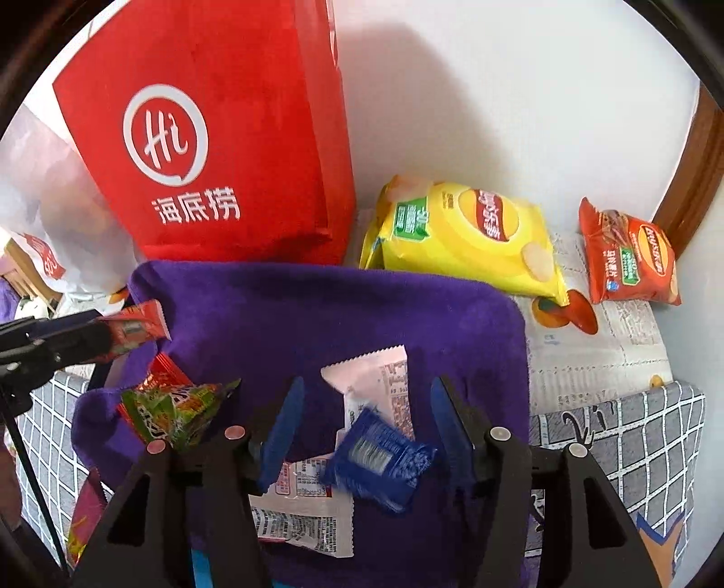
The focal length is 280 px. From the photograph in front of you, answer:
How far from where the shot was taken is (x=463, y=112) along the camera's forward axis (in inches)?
8.34

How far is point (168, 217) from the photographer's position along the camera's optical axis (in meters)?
0.19

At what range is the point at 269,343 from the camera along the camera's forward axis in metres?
0.20

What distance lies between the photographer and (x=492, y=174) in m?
0.26

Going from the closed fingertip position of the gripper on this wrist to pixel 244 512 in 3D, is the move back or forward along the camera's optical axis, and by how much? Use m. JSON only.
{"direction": "back", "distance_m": 0.084}

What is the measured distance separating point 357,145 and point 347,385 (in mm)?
232

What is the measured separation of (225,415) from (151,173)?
19.2 cm

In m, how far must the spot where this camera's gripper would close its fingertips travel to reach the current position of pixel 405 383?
0.04

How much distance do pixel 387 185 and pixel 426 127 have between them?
0.08 m

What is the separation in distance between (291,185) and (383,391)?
13.7 cm

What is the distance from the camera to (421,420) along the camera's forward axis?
16.6 centimetres

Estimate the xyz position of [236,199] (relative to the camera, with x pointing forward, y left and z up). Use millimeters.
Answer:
(168, 90, 75)

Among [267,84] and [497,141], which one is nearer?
[267,84]

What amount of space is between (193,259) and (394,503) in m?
0.26

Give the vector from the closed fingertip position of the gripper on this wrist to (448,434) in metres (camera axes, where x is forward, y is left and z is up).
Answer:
(-0.040, -0.028, -0.008)

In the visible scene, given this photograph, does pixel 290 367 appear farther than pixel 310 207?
Yes

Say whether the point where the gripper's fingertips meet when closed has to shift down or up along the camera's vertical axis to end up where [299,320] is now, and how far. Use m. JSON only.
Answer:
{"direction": "up", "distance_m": 0.027}

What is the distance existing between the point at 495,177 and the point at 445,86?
11.7cm

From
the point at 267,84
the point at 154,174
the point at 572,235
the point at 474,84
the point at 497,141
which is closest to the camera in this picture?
the point at 267,84

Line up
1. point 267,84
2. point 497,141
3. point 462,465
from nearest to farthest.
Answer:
point 462,465 < point 267,84 < point 497,141

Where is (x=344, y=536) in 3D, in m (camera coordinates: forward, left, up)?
(0.118, 0.013, -0.128)

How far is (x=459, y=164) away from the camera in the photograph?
259mm

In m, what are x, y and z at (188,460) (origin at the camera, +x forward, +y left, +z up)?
(0.061, 0.053, -0.045)

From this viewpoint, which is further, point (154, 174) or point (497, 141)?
point (497, 141)

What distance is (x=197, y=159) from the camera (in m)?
0.14

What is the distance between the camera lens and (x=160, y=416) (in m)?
0.13

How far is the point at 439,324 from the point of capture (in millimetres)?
197
